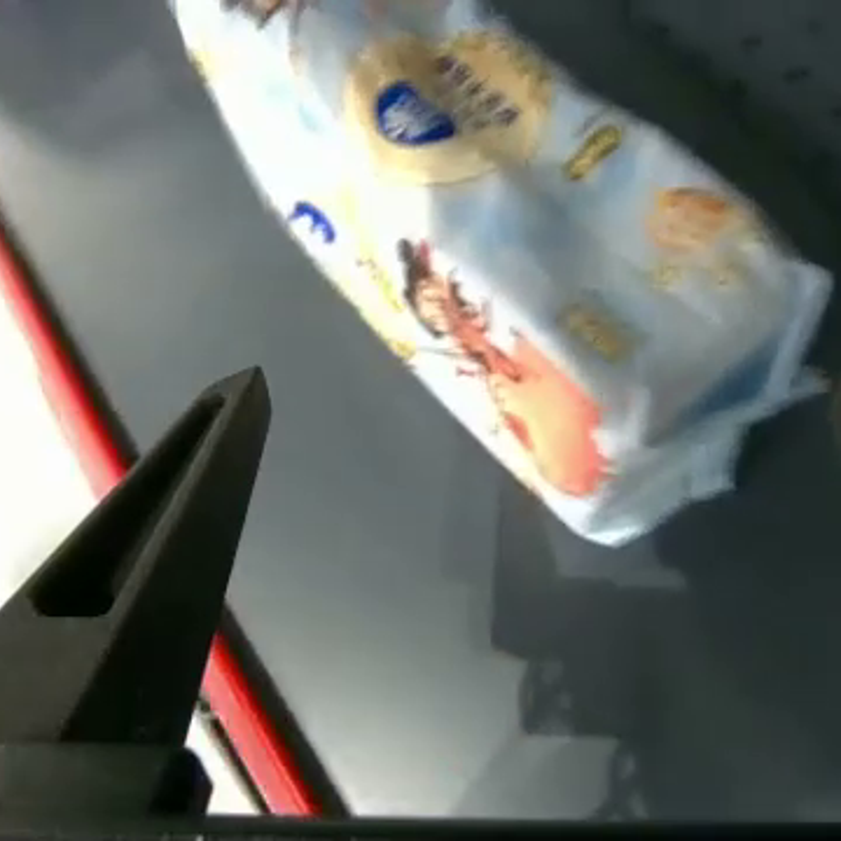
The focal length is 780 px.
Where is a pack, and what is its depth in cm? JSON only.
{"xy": [515, 258], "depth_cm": 19.2}
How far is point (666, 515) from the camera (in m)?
0.265
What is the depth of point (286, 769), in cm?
24.7
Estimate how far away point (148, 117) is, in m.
0.355
